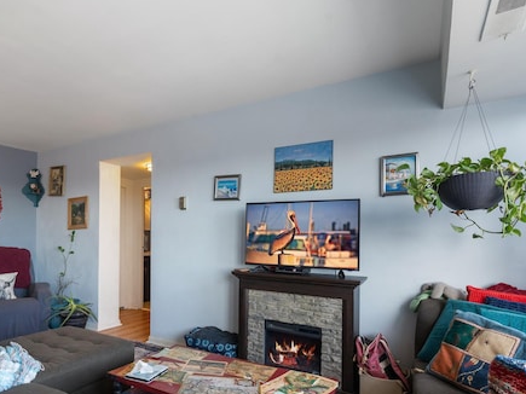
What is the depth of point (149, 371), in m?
1.95
